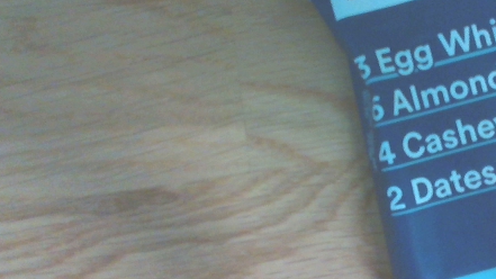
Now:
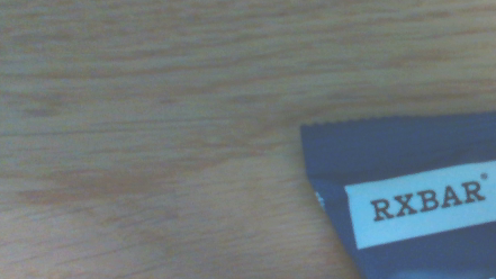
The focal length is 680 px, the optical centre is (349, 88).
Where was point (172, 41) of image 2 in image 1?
out of view
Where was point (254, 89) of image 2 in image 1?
out of view
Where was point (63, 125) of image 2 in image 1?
out of view
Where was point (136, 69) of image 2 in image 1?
out of view
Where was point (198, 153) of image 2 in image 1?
out of view
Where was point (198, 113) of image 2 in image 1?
out of view
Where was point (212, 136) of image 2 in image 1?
out of view
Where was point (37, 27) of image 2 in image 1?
out of view
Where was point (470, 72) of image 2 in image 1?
out of view
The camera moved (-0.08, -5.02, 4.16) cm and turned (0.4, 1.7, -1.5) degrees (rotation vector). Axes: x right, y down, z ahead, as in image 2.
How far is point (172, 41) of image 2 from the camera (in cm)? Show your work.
Match in image 1: out of view, so can't triangulate
Depth: about 15.8 cm
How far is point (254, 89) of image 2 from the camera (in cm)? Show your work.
Match in image 1: out of view, so can't triangulate
Depth: about 15.8 cm
